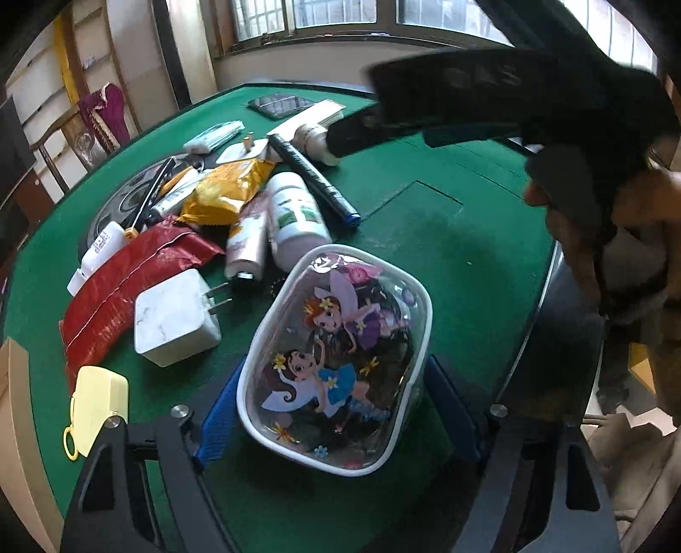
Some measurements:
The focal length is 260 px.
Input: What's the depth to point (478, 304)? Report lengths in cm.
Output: roughly 14.6 cm
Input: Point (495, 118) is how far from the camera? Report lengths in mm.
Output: roughly 61 mm
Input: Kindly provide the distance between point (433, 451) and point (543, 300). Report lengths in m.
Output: roughly 0.126 m
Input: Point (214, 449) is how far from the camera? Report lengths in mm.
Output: roughly 69 mm
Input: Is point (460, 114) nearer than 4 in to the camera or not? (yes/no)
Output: yes
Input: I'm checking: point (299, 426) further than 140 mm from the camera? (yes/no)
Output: no
